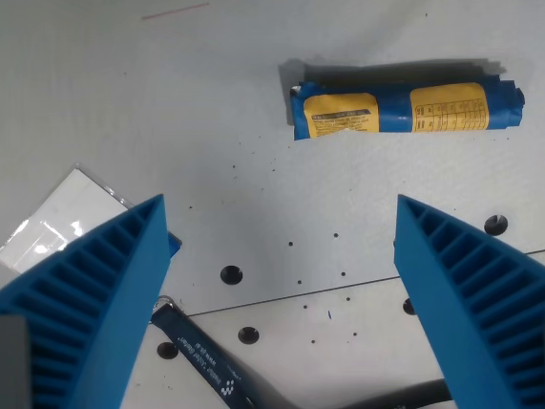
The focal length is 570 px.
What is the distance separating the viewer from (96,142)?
16.56 inches

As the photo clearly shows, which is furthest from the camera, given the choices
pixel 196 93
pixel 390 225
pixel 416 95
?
pixel 390 225

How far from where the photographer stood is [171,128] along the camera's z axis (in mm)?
416

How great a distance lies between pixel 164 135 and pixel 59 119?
0.240 ft

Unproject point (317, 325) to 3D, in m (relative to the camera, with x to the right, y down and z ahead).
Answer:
(0.038, 0.103, 0.491)

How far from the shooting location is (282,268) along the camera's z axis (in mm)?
466

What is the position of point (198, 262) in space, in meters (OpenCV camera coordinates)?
(-0.060, 0.046, 0.464)

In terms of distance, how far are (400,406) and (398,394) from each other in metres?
0.011

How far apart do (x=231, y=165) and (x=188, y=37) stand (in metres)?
0.096

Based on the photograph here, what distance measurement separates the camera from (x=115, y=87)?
15.89 inches

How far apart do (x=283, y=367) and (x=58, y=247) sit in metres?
0.215

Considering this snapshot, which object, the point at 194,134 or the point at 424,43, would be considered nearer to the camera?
the point at 424,43

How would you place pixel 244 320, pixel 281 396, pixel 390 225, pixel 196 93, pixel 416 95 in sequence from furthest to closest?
pixel 281 396
pixel 244 320
pixel 390 225
pixel 196 93
pixel 416 95

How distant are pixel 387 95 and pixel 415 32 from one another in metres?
0.048

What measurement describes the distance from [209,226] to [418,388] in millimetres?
244

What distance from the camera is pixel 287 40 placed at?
390 mm

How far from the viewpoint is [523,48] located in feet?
1.289

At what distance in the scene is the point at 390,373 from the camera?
20.22 inches

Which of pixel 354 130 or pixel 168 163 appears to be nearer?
pixel 354 130

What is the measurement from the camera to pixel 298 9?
1.251 feet

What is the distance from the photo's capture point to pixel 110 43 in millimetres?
391

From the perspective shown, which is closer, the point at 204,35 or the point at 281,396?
the point at 204,35

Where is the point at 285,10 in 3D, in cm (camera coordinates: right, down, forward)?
(0.9, -12.8, 38.1)
